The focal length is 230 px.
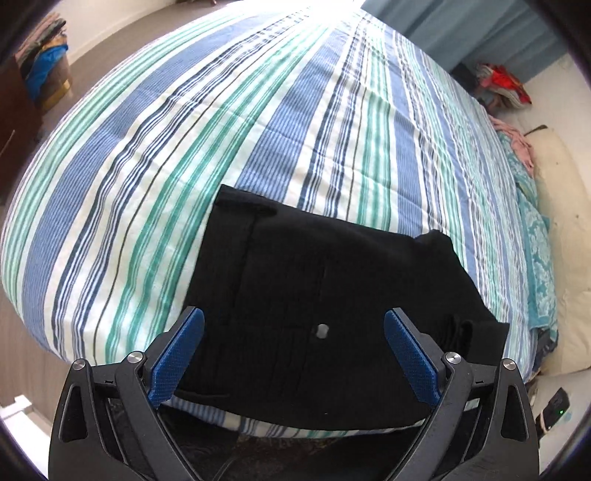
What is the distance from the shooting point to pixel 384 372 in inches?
7.55

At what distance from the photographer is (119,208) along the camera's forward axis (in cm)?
16.2

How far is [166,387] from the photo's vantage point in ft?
0.208

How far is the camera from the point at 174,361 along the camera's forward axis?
0.077 meters

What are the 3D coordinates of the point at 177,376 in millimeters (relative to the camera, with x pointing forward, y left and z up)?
(76, 49, -56)

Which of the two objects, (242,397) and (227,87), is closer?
(242,397)

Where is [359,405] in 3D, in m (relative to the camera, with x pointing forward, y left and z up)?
(0.175, -0.065, -0.156)

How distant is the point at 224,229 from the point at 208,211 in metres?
0.053

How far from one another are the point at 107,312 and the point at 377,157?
0.373 m

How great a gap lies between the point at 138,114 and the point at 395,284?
13.59 inches

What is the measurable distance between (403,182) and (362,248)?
0.603 ft

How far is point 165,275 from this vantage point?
166 mm

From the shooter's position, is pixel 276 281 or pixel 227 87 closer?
pixel 276 281

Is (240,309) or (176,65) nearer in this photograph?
(240,309)

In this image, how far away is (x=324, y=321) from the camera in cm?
17.2

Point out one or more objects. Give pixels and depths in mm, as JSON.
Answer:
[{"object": "black pants", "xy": [325, 296], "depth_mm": 174}, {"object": "striped bed", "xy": [258, 129], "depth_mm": 240}]

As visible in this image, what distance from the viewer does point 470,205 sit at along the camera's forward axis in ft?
1.348

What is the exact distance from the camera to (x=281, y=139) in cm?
24.9
